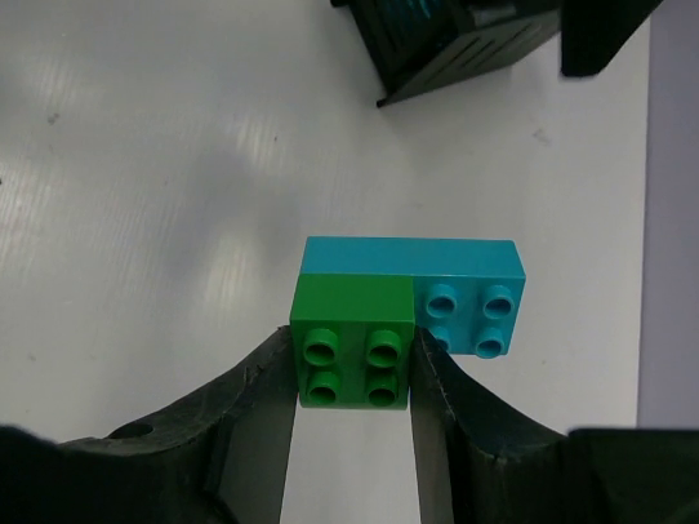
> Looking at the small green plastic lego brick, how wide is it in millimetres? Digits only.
30
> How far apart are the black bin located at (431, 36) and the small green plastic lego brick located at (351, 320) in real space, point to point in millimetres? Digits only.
327
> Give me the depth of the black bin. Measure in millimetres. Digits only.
386
